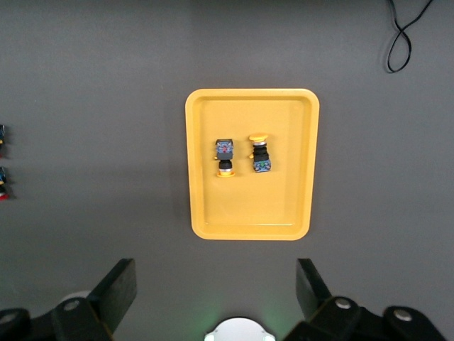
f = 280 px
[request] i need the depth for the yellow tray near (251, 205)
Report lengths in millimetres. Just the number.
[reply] 637
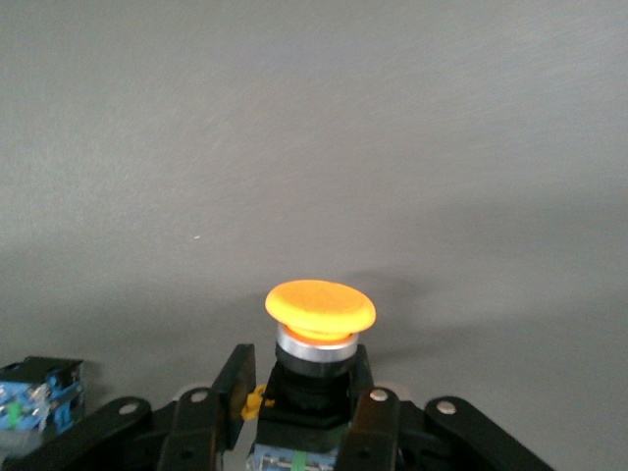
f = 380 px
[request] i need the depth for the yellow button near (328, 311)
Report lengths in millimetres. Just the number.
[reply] 129
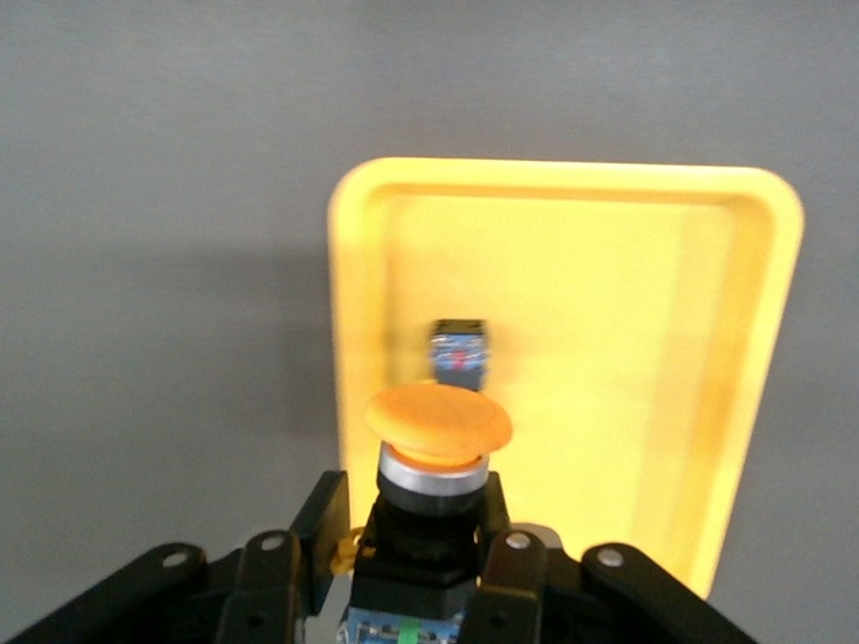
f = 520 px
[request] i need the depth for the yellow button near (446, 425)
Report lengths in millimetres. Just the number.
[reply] 129
